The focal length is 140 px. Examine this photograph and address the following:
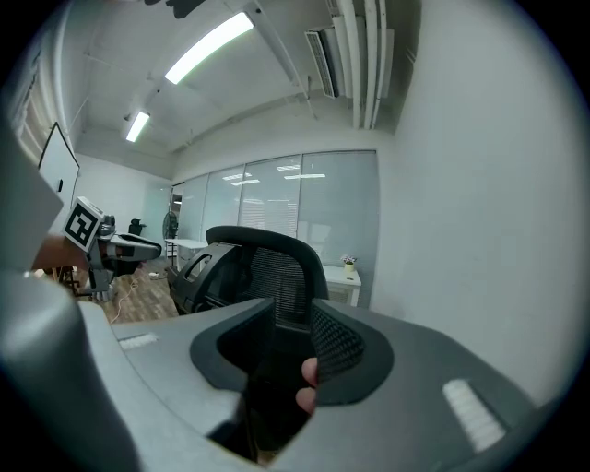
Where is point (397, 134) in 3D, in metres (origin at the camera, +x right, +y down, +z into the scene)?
(1.298, -1.229, 1.275)

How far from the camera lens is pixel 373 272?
4.932 ft

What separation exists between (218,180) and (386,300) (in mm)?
3376

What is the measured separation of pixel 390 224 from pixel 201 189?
136.61 inches

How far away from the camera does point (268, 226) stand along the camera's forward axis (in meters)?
2.03

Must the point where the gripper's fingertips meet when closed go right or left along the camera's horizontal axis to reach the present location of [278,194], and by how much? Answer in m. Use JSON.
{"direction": "left", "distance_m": 0.200}

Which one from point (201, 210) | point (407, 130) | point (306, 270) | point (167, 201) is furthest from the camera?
point (167, 201)

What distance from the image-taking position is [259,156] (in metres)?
2.12

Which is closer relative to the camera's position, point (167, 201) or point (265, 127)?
point (265, 127)

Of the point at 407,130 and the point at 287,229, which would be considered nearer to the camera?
the point at 407,130

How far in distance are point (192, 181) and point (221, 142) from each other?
1.18 meters

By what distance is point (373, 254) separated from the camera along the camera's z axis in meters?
1.51

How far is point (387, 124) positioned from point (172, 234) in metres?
4.53

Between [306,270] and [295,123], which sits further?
[295,123]

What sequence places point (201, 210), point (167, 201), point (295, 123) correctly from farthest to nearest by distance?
point (167, 201), point (201, 210), point (295, 123)

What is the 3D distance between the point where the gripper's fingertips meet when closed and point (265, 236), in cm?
13.3

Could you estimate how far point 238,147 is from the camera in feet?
7.60

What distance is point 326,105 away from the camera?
1.73 m

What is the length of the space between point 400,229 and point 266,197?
1.84 m

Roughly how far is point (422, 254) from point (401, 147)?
49.36 inches

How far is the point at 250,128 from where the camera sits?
2246 millimetres

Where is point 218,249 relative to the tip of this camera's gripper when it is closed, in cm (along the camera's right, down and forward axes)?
(-11.3, -2.7, 10.0)

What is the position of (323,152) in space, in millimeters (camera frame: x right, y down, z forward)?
(416, -1119, 1762)

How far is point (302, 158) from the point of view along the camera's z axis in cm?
186.6

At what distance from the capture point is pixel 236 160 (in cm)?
230.9

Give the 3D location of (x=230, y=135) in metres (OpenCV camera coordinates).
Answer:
(-1.324, -2.062, 2.439)

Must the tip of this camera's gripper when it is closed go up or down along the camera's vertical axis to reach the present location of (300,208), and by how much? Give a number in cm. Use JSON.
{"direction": "up", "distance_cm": 38.2}
